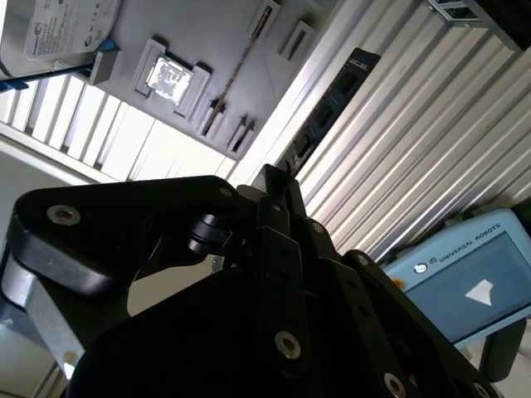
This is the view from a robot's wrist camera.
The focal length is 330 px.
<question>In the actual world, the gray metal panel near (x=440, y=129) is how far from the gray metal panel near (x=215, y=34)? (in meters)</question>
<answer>0.262</answer>
